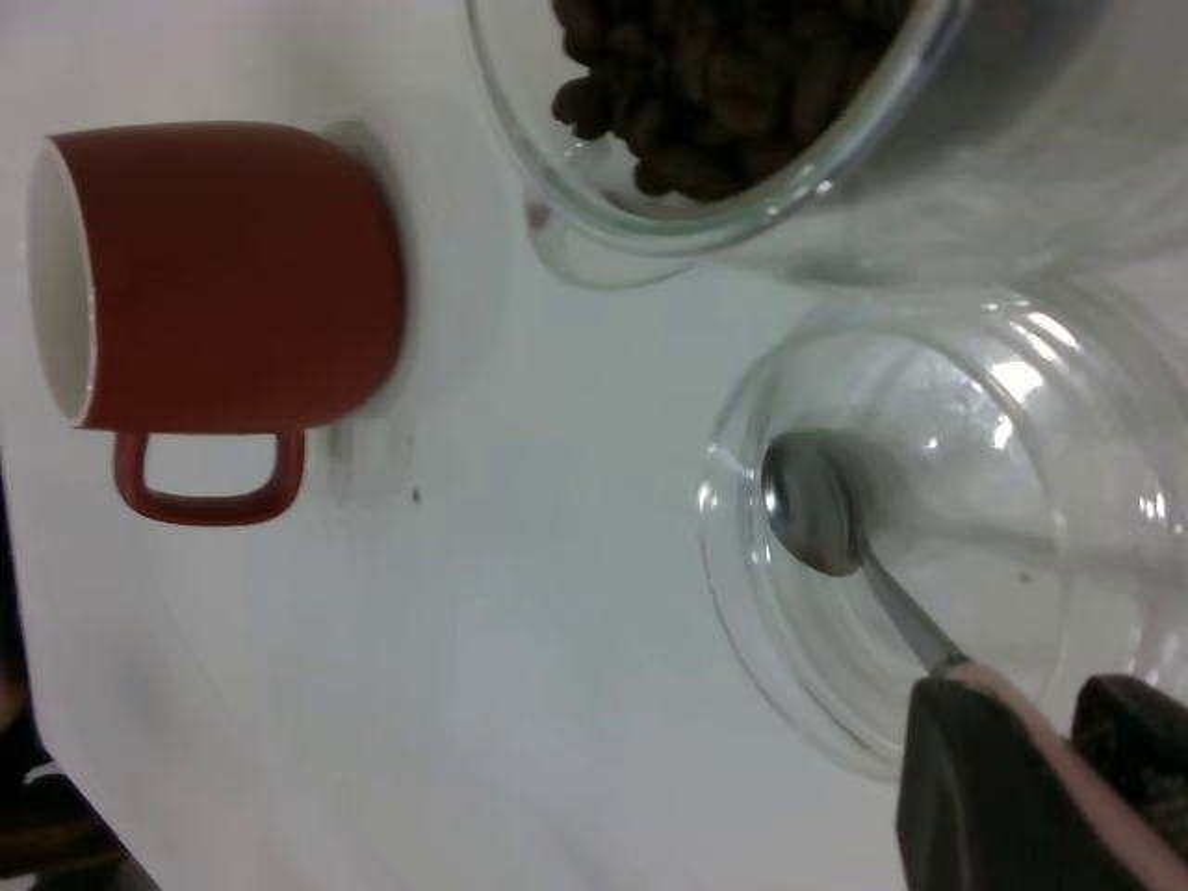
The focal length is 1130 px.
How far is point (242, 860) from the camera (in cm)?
53.2
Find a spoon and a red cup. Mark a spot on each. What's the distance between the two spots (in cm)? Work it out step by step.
Spoon: pixel (810, 502), depth ~ 20.7 cm
Red cup: pixel (216, 273), depth ~ 30.0 cm
Gap in the image plane ~ 15.0 cm
Depth gap = 30.0 - 20.7 = 9.3 cm
Total distance = sqrt(gap in the image plane**2 + depth gap**2) = sqrt(15.0**2 + 9.3**2) = 17.6 cm
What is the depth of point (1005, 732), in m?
0.109
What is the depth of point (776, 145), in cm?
13.0
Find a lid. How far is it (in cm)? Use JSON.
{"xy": [1012, 418], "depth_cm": 18.5}
